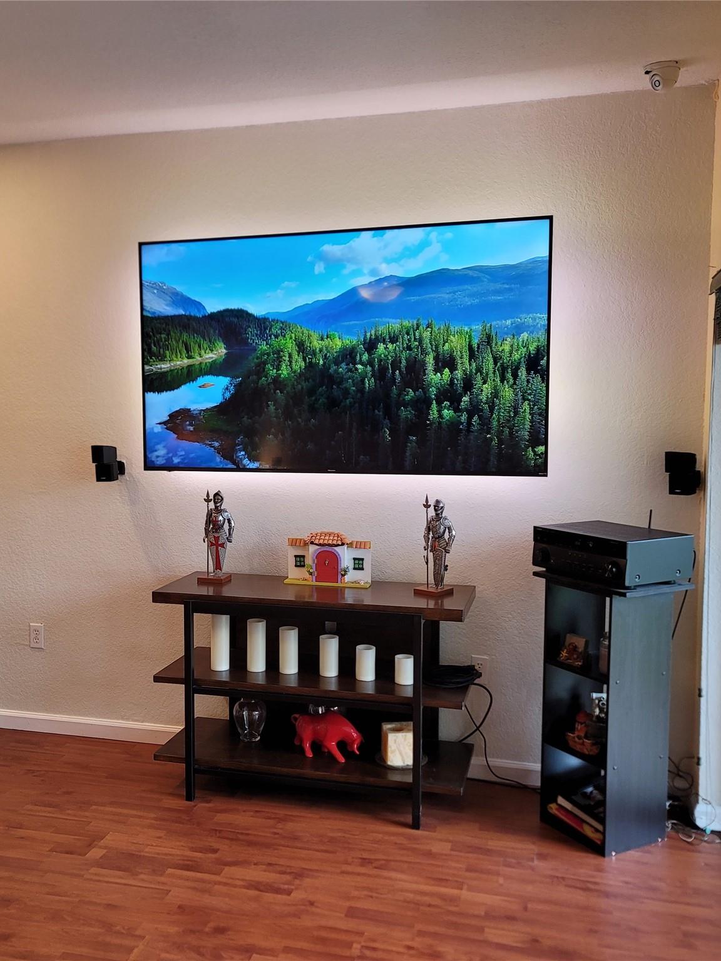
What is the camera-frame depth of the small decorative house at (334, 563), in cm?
364.4
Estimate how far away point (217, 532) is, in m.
3.675
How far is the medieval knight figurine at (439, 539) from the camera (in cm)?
346.3
